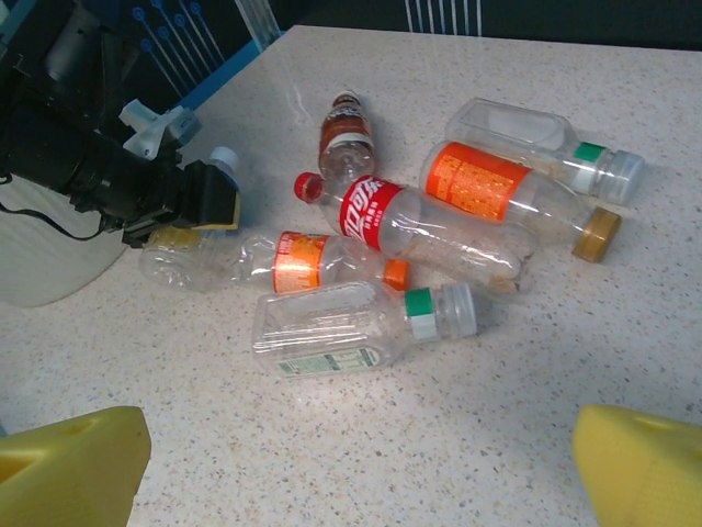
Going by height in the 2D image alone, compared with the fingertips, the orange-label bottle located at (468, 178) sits higher.
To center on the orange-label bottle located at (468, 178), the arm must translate right.
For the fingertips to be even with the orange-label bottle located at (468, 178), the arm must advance 10.9 in.
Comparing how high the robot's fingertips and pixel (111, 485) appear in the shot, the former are higher.
